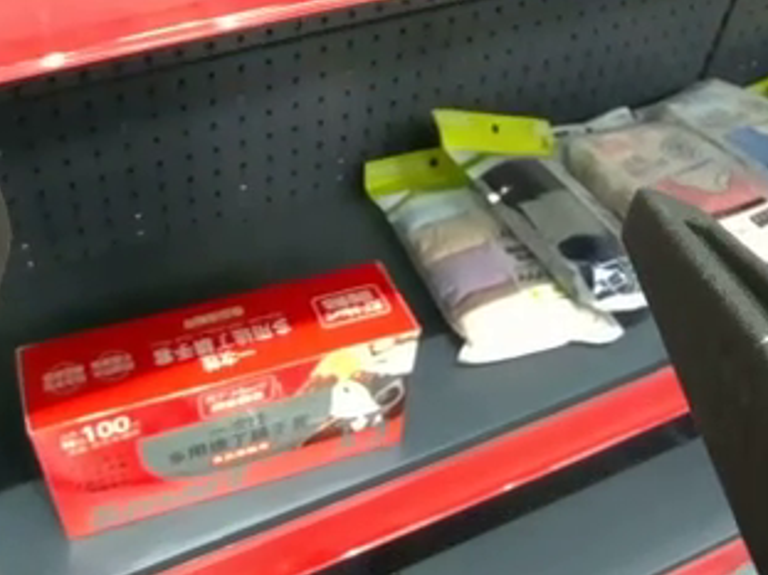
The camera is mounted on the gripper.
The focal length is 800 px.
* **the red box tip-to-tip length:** 23.5 centimetres.
